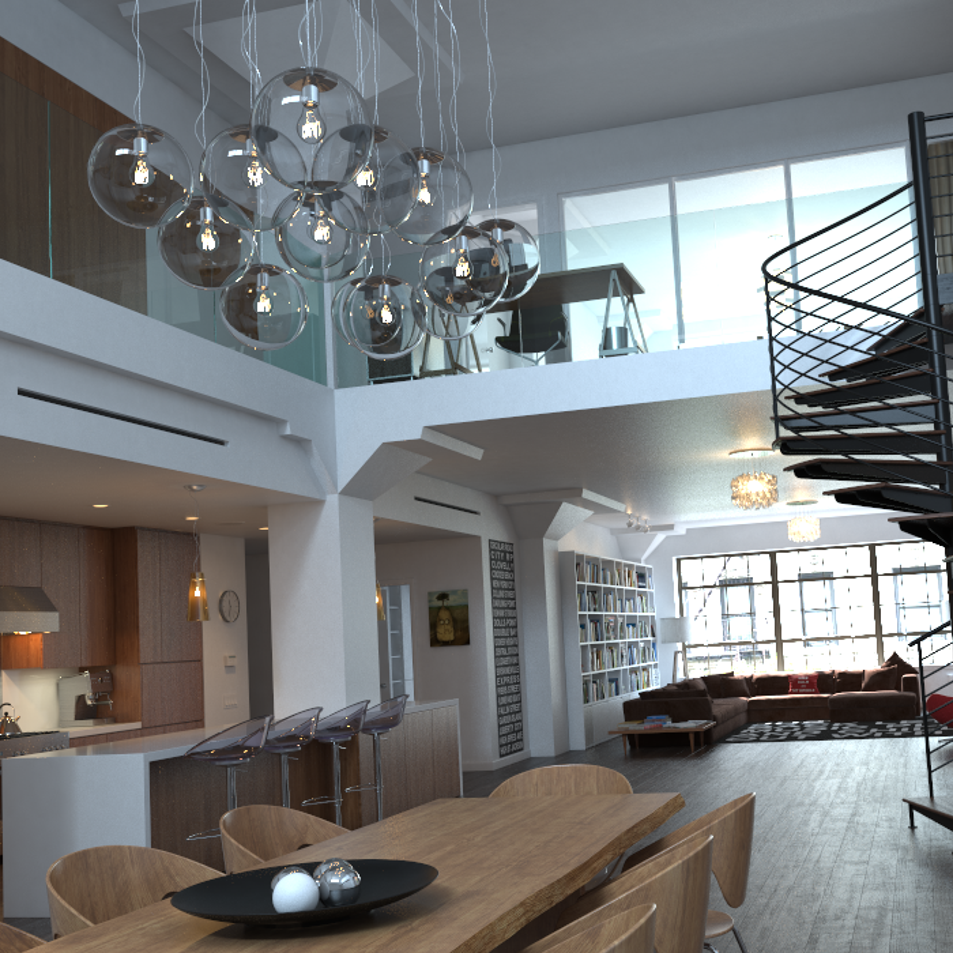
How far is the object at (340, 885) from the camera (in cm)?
271.7
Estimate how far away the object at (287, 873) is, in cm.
275.7
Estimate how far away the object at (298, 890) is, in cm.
266.1
